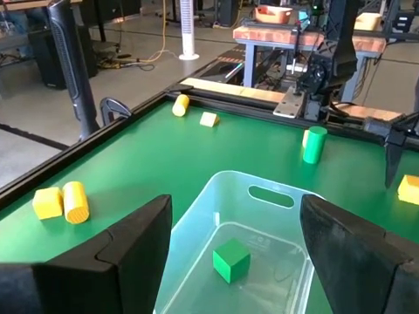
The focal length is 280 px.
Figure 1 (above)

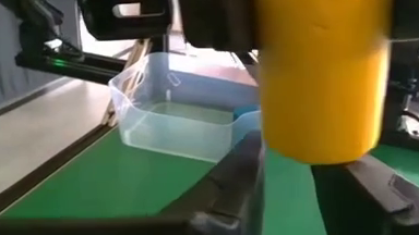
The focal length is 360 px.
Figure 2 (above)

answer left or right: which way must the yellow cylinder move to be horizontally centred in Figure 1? right
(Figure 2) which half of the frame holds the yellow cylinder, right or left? right
